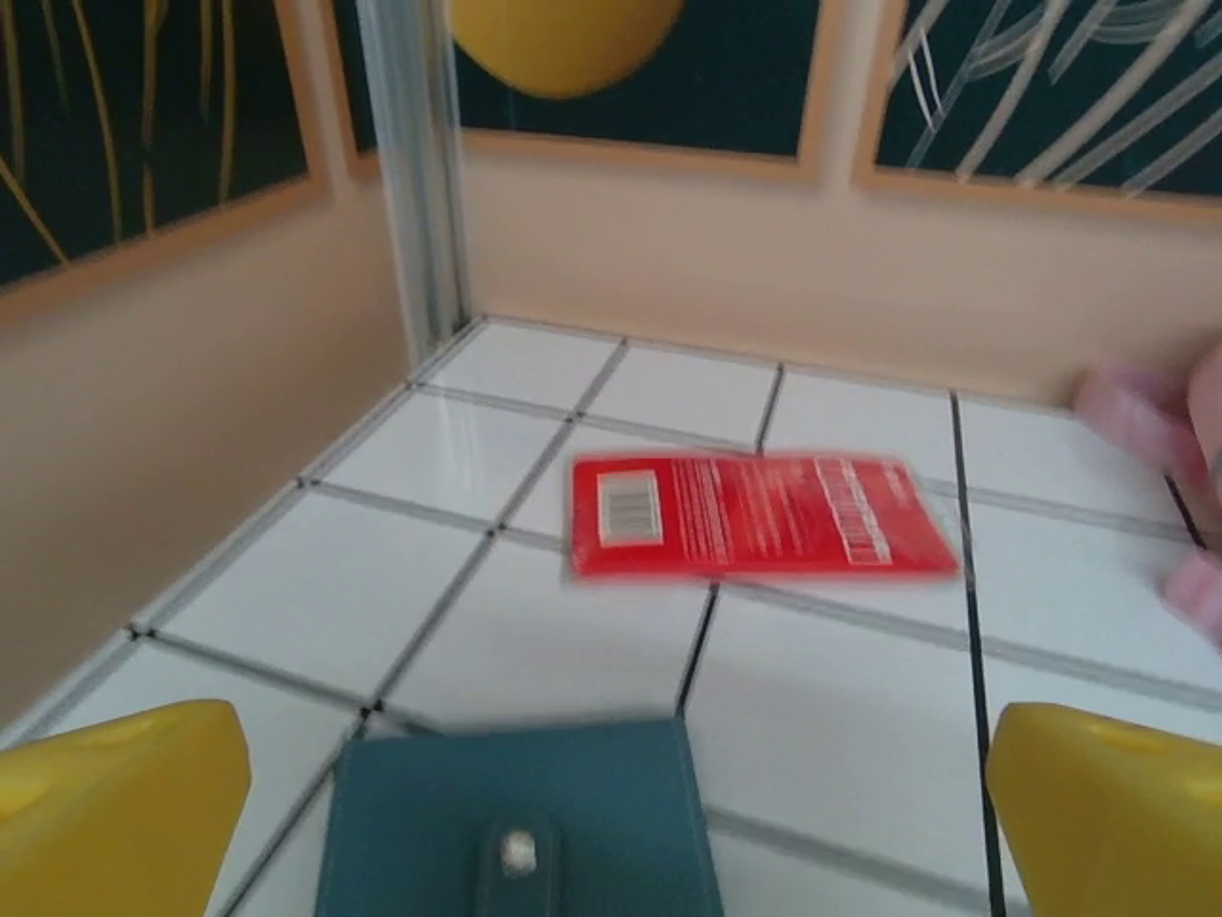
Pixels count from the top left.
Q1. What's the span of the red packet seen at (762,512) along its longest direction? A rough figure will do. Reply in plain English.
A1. Measured along its longest side, the red packet seen at (762,512) is about 6 inches.

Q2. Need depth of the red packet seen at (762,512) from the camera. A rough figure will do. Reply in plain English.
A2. In this image, the depth of the red packet seen at (762,512) is roughly 13 inches.

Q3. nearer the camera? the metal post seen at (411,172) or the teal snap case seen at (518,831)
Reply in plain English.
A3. The nearer to the camera, of the metal post seen at (411,172) and the teal snap case seen at (518,831), is the teal snap case.

